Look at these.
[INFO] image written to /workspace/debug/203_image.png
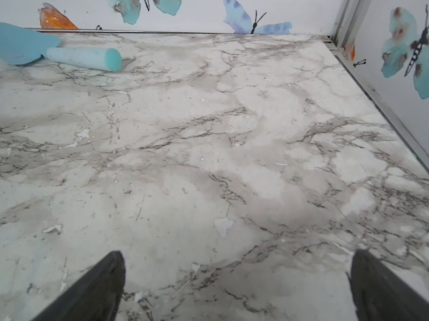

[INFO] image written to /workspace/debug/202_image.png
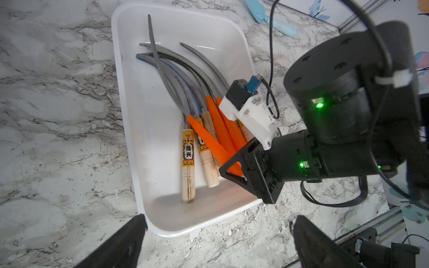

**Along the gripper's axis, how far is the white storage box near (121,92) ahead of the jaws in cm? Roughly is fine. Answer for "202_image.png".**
15 centimeters

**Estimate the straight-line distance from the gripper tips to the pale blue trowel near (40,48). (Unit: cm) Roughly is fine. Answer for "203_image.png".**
37 centimeters

